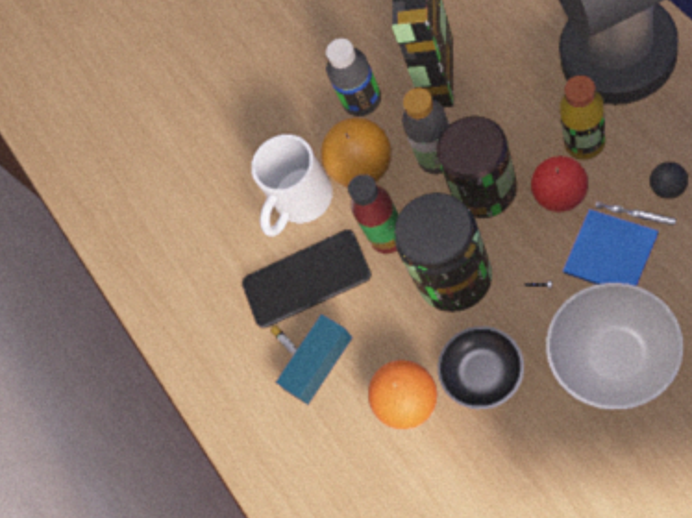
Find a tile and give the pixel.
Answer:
(609, 250)

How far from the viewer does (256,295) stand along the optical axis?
4.126ft

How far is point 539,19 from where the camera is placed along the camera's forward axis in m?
1.31

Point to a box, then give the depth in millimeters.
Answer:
[422, 23], 1134 millimeters

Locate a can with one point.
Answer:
(478, 165)

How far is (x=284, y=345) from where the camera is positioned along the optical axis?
1226mm

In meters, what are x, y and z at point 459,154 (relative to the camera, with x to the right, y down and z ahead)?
(0.118, -0.108, 1.146)

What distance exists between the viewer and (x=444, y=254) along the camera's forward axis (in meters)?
1.07

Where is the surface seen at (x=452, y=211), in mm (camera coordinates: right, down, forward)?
(105, -46, 1088)

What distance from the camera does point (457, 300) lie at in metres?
1.16

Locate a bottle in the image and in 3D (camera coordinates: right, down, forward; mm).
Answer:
(352,78), at (7, -204, 1247)

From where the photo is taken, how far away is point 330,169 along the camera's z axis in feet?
4.07

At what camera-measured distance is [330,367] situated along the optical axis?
1.20 m

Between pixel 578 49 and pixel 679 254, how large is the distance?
26.0cm

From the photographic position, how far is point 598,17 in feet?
3.58
